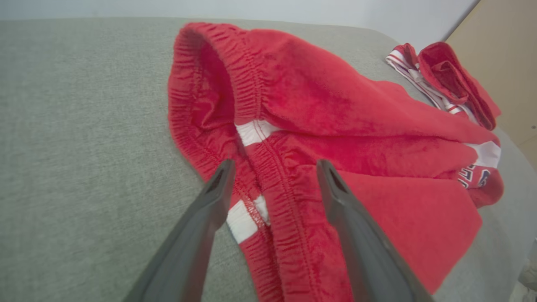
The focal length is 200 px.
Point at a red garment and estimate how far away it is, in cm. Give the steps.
Pixel: (275, 108)
Edge pixels: (255, 286), (356, 72)
Apparent size = √((356 − 255)² + (286 − 72)²) = 237 px
Actual size ≈ 14.0 cm
Depth = focal length × actual size / apparent size = 200 × 14.0 / 237 = 11.8 cm
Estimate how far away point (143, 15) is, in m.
0.374
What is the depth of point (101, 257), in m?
0.093
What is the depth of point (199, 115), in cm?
13.1
